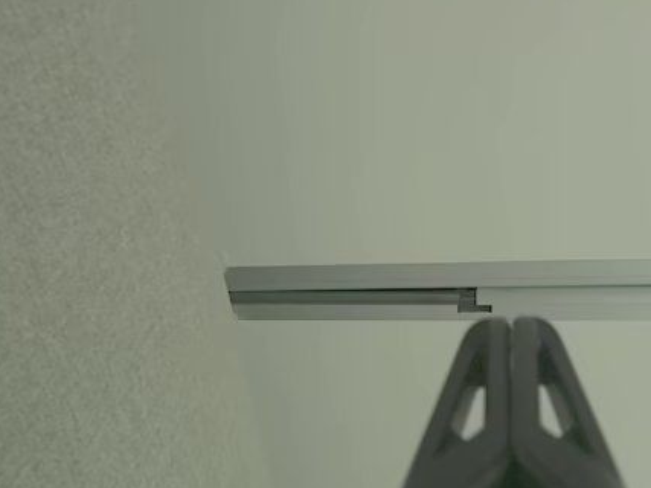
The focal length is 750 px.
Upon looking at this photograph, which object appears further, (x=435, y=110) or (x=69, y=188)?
(x=435, y=110)

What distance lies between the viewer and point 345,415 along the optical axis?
0.840 metres

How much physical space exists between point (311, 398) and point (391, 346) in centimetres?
11.4

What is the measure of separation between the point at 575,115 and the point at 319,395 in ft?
1.342

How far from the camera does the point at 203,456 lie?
1.287ft

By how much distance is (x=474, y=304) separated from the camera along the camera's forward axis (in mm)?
744

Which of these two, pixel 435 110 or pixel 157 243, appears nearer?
pixel 157 243

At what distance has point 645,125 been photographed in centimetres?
63.3

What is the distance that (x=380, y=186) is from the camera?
0.723 m

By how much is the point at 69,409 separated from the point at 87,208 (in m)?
0.075

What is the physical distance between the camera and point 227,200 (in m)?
0.767

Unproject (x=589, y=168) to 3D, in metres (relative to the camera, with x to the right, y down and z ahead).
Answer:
(0.240, -0.072, 0.663)

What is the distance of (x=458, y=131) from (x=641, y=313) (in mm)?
258

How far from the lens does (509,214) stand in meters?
0.700

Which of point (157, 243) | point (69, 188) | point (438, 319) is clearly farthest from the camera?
point (438, 319)

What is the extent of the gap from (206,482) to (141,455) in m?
0.069

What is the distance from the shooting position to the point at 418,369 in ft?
2.607

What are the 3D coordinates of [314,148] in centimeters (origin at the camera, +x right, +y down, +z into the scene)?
(-0.6, -8.8, 72.5)

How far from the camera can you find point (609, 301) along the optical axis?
70.7 cm

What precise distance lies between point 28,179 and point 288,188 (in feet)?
1.551

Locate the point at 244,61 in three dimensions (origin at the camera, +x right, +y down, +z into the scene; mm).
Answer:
(-66, -160, 710)

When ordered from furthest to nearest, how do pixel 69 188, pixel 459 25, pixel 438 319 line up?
pixel 438 319 → pixel 459 25 → pixel 69 188
